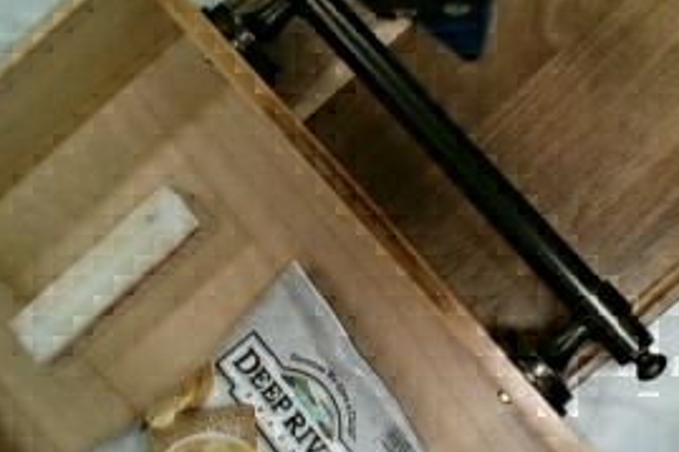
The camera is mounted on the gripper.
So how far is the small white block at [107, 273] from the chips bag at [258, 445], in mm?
123 mm

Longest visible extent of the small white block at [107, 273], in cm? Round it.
11 cm

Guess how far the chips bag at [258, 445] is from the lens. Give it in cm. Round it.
40 cm

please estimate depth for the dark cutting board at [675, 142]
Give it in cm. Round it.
44 cm

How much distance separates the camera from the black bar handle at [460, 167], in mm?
380 mm

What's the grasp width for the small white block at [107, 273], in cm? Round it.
3 cm

